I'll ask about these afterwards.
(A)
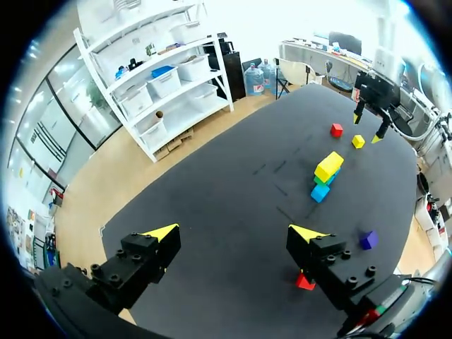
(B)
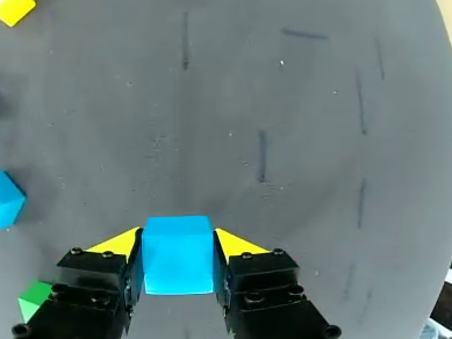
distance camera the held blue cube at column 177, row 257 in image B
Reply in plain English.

Roughly 93 mm.

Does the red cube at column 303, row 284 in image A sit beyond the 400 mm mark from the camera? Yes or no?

No

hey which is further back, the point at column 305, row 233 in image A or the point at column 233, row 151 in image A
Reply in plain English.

The point at column 233, row 151 in image A sits farther back.

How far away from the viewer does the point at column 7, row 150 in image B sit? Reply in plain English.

I'd say 125 mm.

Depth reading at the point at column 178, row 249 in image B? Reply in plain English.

Around 92 mm.

